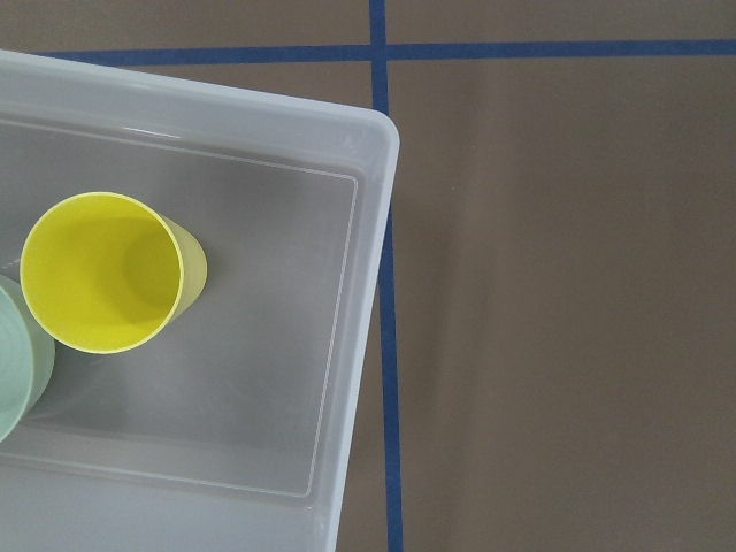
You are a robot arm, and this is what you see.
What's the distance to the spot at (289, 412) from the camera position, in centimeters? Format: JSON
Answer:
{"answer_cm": 34.2}
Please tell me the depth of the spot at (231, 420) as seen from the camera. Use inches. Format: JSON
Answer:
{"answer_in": 13.4}
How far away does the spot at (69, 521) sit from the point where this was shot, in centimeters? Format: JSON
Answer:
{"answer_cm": 30.8}
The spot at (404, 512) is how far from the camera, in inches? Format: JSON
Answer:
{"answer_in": 13.7}
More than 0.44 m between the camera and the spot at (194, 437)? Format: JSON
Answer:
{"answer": false}
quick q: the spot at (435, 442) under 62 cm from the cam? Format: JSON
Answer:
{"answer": true}
